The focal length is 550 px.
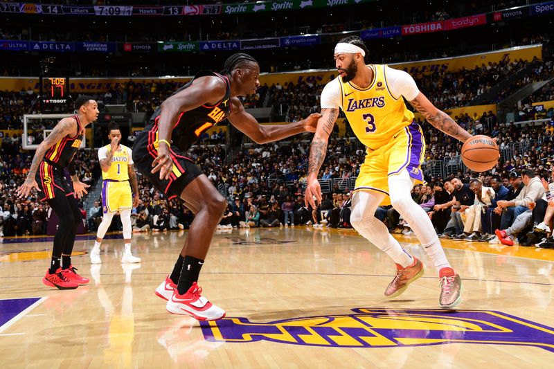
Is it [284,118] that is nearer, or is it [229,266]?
[229,266]

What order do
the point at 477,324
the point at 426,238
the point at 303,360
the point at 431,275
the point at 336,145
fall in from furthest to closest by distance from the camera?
the point at 336,145 > the point at 431,275 > the point at 426,238 > the point at 477,324 > the point at 303,360

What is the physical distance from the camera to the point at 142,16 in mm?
39219

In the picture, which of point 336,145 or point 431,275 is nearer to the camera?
point 431,275

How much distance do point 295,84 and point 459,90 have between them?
11.2 m

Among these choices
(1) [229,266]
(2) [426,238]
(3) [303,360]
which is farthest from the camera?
(1) [229,266]

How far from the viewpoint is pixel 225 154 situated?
30.6m

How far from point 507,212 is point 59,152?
7867 mm

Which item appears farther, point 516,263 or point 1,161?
point 1,161

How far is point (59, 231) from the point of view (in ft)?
20.2

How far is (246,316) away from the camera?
13.4 feet

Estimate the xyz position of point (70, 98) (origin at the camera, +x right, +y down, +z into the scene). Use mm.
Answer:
(-9870, -4100, 26453)

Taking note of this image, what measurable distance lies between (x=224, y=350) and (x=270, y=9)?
3602cm

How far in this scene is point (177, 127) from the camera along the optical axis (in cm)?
421

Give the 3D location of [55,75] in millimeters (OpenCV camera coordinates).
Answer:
(-15199, -7445, 37938)

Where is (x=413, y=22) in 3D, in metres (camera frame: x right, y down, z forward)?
(8.63, -10.22, 34.94)

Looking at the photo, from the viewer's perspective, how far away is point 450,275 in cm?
427

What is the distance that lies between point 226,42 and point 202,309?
117 ft

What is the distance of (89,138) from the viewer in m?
34.2

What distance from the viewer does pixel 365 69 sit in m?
4.62

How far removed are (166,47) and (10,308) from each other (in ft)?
115

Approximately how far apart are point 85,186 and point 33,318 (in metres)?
3.11

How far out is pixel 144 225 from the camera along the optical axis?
19.7 metres
